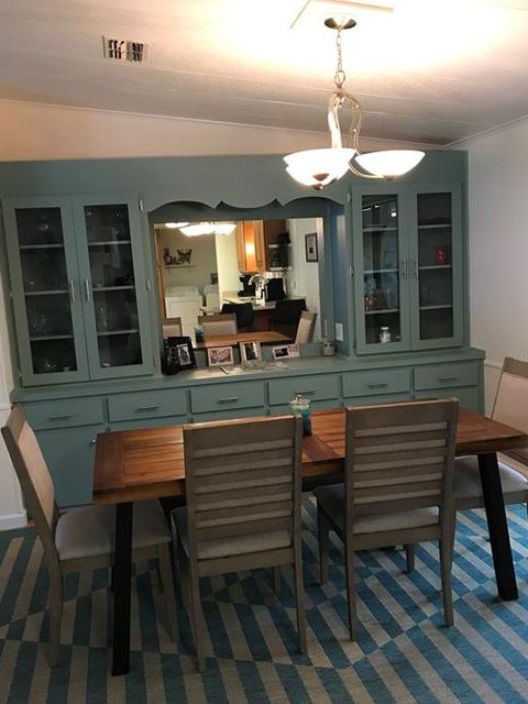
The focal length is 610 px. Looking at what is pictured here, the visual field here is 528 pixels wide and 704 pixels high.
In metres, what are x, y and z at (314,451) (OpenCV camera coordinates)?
(0.21, 0.41, 2.52)

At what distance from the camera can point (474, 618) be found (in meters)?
2.52

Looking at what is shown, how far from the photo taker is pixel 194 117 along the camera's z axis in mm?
4124

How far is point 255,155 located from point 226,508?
2.54m

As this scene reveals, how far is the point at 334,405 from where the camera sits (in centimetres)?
417

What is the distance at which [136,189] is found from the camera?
3.88m

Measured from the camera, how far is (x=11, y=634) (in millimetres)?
2618

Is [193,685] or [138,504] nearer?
[193,685]

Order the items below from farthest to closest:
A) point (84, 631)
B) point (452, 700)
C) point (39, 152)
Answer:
point (39, 152) > point (84, 631) > point (452, 700)

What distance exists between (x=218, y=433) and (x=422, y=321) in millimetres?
2657

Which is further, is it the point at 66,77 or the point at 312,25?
the point at 66,77

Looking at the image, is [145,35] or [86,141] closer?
[145,35]

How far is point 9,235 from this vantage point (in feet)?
12.3

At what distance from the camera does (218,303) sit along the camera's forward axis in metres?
4.36

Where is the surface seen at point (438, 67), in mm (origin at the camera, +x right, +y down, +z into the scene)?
(805, -1312, 2821)

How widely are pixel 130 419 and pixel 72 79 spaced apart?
2004 millimetres

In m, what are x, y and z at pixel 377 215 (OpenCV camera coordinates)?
(0.79, -0.95, 4.23)

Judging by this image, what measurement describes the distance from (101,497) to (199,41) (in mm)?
1943

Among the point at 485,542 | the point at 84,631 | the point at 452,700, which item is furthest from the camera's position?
the point at 485,542

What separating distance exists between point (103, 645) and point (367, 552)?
4.45 ft

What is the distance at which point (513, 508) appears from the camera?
3.58 m

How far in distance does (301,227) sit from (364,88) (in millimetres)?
1355

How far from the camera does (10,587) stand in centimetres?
300
